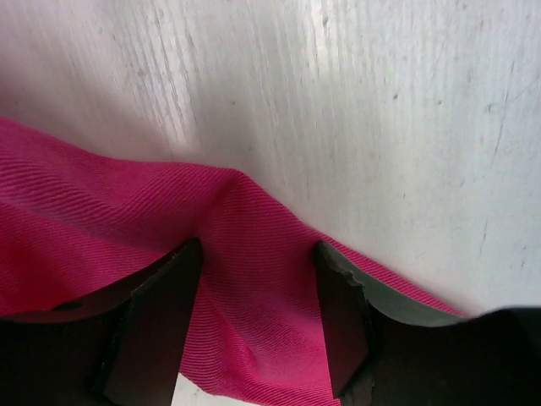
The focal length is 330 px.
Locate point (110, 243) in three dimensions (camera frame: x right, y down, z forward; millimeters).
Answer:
(-67, 15, 137)

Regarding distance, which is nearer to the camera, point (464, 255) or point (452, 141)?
point (452, 141)

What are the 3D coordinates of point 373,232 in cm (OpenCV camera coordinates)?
(4.7, 1.1, 15.1)

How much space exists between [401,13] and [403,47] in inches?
0.44

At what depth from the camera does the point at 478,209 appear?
147 millimetres

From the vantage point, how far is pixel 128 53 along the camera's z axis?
11.7cm

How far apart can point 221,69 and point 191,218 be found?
5.8cm

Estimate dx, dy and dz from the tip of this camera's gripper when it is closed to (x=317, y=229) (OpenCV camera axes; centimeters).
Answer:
(2.7, -0.7, 0.1)

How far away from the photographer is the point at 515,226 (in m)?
0.15

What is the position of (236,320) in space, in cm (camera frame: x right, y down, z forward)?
(-1.6, 5.2, 15.3)

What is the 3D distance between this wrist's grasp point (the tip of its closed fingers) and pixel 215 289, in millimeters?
27

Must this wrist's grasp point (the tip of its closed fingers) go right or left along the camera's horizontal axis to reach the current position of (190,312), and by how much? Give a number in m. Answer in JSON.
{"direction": "left", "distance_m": 0.025}

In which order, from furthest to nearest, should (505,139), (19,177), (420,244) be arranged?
(420,244), (505,139), (19,177)

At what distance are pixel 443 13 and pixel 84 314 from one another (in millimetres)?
138

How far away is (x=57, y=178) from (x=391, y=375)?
0.385 feet

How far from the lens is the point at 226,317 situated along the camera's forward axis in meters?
0.15

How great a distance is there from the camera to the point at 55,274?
146 mm

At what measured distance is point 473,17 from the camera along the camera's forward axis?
11.3 cm

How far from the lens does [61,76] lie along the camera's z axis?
12.1 centimetres

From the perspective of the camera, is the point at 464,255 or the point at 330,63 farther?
the point at 464,255

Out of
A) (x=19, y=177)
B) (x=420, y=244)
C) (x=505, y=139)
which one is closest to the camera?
(x=19, y=177)

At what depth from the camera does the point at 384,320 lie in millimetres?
62

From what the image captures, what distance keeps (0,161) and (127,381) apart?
0.278 ft

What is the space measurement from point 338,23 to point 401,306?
0.10m

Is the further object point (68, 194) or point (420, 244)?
point (420, 244)

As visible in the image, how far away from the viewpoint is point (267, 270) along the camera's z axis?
142 millimetres

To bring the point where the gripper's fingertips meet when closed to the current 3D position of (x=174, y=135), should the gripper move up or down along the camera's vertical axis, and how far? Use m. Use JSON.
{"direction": "up", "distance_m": 0.045}
